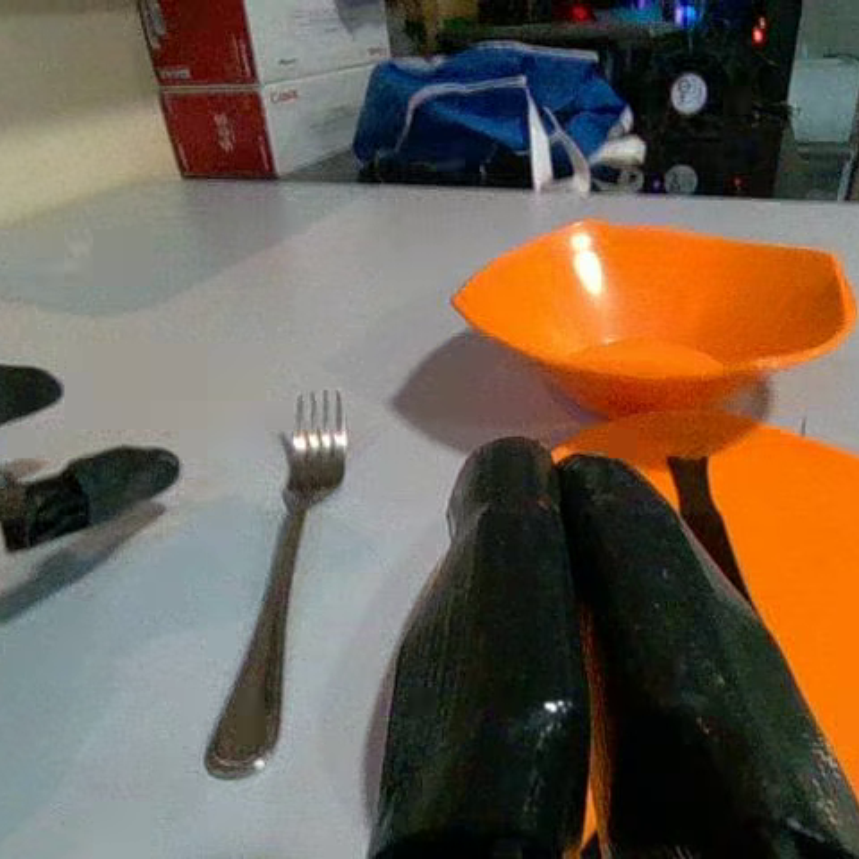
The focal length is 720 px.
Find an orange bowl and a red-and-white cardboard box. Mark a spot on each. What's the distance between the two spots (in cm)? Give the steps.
Orange bowl: at (639, 317), depth ≈ 41.8 cm
Red-and-white cardboard box: at (201, 40), depth ≈ 84.9 cm
Gap in the image plane ≈ 58.1 cm
Depth gap = 84.9 − 41.8 = 43.1 cm
Straight-line distance = √(gap in the image plane² + depth gap²) = √(58.1² + 43.1²) = 72.3 cm
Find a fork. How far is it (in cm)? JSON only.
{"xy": [240, 747], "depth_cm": 20.7}
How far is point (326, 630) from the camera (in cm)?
24.6
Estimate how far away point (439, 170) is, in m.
0.888
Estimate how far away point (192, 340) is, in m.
0.466
